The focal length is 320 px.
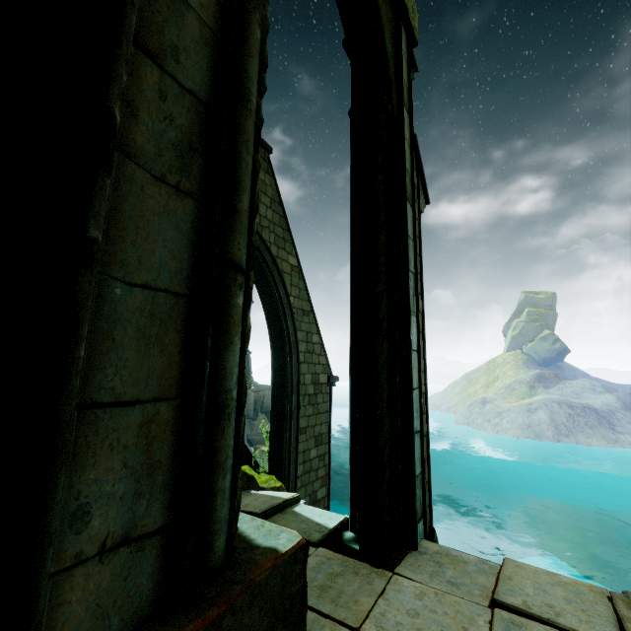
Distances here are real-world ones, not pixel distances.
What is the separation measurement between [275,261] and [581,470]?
37.8 metres

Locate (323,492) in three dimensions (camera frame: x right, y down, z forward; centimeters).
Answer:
(25, 523, 933)

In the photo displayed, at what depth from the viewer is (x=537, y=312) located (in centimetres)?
6631

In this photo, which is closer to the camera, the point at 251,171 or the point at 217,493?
the point at 217,493

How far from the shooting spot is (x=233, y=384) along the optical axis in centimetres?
139

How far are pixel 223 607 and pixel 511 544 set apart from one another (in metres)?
35.1

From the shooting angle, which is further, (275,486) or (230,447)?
(275,486)

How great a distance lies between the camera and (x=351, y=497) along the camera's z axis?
377 cm

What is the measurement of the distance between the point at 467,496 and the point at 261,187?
116 feet

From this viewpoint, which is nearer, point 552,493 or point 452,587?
point 452,587

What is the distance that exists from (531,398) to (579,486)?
49.5 ft

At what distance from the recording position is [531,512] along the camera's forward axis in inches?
1129

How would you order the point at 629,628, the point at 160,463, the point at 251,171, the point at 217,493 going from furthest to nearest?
the point at 629,628, the point at 251,171, the point at 217,493, the point at 160,463

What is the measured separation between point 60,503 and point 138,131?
1158mm

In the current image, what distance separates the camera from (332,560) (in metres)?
3.08

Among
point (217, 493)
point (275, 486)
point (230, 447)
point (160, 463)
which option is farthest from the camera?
point (275, 486)

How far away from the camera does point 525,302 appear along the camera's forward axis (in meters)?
68.6

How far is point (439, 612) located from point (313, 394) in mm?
6882

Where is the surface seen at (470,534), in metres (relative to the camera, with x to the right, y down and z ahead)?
(13.84, 19.54, 28.11)

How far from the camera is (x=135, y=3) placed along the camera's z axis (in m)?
1.09

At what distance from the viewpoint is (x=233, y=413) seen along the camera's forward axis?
1.39 metres

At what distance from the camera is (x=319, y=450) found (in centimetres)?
934

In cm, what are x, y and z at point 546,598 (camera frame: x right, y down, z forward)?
(188, 231, 257)
